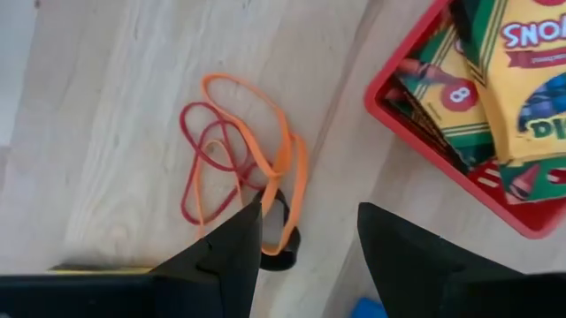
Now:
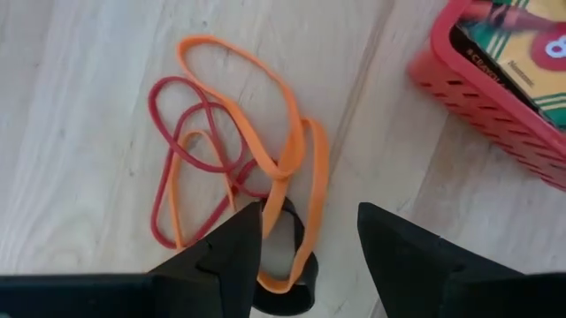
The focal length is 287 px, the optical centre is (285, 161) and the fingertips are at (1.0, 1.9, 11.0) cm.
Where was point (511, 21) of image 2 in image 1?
[430, 75]
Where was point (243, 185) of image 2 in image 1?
[247, 180]
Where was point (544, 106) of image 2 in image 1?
[447, 134]
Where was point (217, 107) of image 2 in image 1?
[229, 124]
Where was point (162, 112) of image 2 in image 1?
[189, 126]
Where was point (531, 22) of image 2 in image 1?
[442, 77]
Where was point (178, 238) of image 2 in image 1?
[200, 217]
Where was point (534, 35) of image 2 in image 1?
[443, 86]
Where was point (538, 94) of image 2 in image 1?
[444, 125]
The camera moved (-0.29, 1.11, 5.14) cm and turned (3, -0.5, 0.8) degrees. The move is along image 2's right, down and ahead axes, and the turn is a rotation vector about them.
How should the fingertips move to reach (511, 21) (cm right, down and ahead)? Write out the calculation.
Match in image 1: (430, 75)
Lens distortion: small
Corrected for the turn = (430, 75) rotated by (-3, 0.5, -0.8) degrees = (430, 89)
Shift in x = 430 - 511 = -81 px
Pixels from centre = 430 - 285 = 145 px
Depth = (focal length * move right - pixels from centre * move ahead) / shift = (287 * (-0.29) - 145 * 5.14) / (-81) = (-83.23 - 745.3) / (-81) = -828.53 / (-81) = 10.2 cm
Right of the camera = (x - centre x) * depth / focal length = (511 - 285) * 10.2 / 287 = 8.0 cm
Down from the camera = (y - centre y) * depth / focal length = (21 - 161) * 10.2 / 287 = -5.0 cm
From the fingertips = (right, down, depth) - fingertips = (8.0, -5.0, 10.2) - (1.0, 1.9, 11.0) = (7.0, -6.9, -0.8) cm
Between the fingers? no
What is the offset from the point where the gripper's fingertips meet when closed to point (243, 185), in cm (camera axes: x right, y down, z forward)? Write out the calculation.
Match in image 1: (247, 180)
Lens distortion: small
Corrected for the turn = (247, 180) rotated by (-3, 0.5, -0.8) degrees = (250, 196)
Shift in y = 196 - 185 = 11 px
Pixels from centre = 196 - 161 = 35 px
Depth = (focal length * move down - pixels from centre * move ahead) / shift = (287 * 1.11 - 35 * 5.14) / 11 = (318.57 - 179.9) / 11 = 138.67 / 11 = 12.6 cm
Right of the camera = (x - centre x) * depth / focal length = (243 - 285) * 12.6 / 287 = -1.8 cm
Down from the camera = (y - centre y) * depth / focal length = (185 - 161) * 12.6 / 287 = 1.1 cm
From the fingertips = (right, down, depth) - fingertips = (-1.8, 1.1, 12.6) - (1.0, 1.9, 11.0) = (-2.8, -0.8, 1.6) cm
Between the fingers? no
